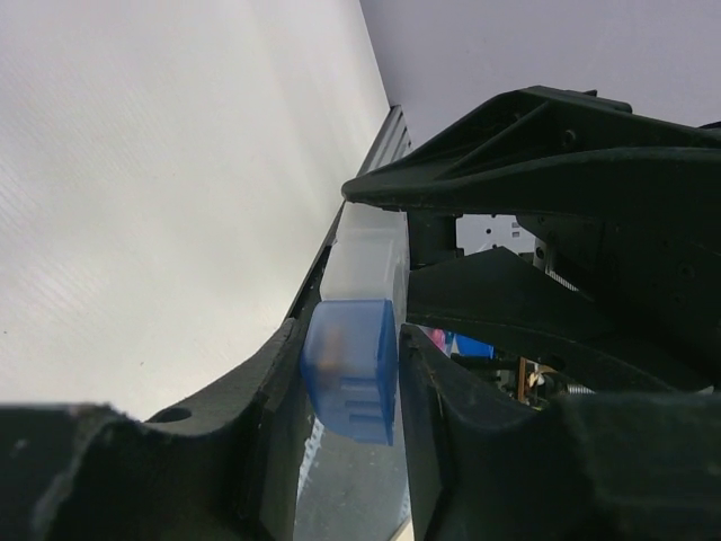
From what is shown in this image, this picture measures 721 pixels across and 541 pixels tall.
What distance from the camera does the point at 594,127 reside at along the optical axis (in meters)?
0.138

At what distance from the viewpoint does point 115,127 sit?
28.2 centimetres

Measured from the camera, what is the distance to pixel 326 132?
53.8 centimetres

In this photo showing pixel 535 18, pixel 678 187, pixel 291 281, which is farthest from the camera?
pixel 535 18

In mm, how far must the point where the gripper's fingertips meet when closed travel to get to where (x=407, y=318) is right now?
34

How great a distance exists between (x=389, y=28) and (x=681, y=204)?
69.6 centimetres

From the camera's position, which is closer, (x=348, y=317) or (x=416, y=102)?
(x=348, y=317)

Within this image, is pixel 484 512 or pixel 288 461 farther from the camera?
pixel 288 461

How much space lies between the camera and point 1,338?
222mm

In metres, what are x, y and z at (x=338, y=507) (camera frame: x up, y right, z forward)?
(-0.291, -0.029, 0.545)

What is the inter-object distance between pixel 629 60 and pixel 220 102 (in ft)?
1.959

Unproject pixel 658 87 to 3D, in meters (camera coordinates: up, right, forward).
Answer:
(0.276, 0.442, 0.651)

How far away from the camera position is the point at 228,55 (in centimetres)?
37.9

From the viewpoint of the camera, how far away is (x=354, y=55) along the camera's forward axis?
618 mm

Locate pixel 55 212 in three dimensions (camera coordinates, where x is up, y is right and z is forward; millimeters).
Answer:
(34, -173, 247)

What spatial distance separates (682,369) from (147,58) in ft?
1.146

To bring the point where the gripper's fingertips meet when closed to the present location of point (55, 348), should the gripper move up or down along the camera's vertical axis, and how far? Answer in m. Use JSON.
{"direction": "down", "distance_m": 0.024}

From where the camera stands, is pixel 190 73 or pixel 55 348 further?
pixel 190 73

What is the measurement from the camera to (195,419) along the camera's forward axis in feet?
0.212

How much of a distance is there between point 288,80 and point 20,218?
1.022ft

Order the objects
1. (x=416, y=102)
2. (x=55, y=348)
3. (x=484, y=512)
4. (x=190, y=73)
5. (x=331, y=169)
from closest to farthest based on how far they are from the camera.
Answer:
(x=484, y=512)
(x=55, y=348)
(x=190, y=73)
(x=331, y=169)
(x=416, y=102)

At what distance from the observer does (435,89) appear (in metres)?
0.748

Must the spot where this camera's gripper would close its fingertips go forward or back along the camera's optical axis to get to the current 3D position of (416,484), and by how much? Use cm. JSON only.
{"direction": "back", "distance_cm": 4.4}

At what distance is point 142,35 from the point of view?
30.1 centimetres

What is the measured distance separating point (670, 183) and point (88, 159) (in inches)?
11.48

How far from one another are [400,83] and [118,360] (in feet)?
2.129

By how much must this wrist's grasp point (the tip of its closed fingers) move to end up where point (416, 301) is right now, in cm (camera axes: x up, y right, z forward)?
(0.7, 2.5, 2.9)
